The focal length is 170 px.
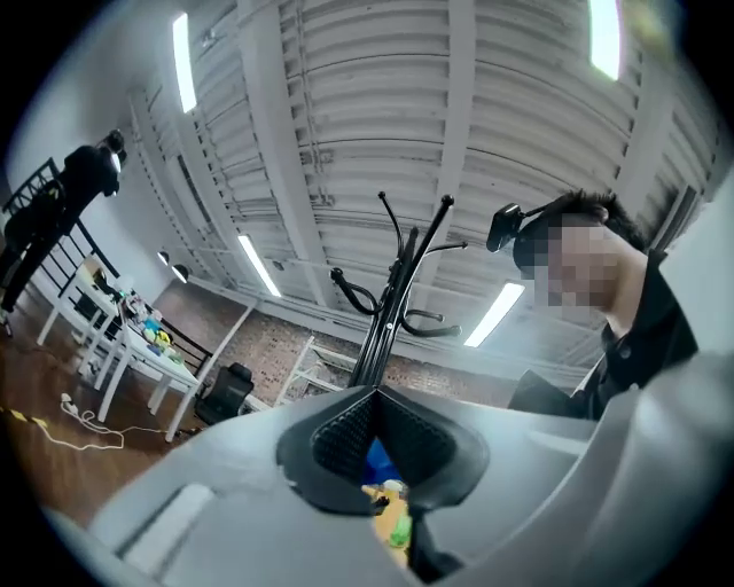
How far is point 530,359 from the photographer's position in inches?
92.10

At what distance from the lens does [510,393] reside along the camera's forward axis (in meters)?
2.431

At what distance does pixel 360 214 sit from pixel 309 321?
2473mm

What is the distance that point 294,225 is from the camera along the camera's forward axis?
1.842m

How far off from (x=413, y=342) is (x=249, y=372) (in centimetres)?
261.7

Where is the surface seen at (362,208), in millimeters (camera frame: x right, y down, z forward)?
(-133, -1049, 1827)

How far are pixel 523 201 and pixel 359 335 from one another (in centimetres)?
314.3

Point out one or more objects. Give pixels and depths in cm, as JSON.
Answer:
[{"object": "pole", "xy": [380, 334], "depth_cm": 30.2}]

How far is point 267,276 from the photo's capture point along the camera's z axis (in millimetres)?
2424

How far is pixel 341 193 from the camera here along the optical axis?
5.730 ft

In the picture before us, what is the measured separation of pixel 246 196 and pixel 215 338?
3.200m

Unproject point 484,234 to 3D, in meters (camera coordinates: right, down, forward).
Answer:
(1.162, -0.698, 1.591)

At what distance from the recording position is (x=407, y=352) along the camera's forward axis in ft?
9.964

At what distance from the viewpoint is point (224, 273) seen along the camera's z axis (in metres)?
3.740

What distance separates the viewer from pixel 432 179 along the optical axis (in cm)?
137.7

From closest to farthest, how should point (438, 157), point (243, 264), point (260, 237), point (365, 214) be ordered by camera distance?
point (438, 157)
point (365, 214)
point (260, 237)
point (243, 264)

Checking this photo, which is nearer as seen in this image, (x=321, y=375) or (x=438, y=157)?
(x=438, y=157)

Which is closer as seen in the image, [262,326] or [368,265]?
[368,265]
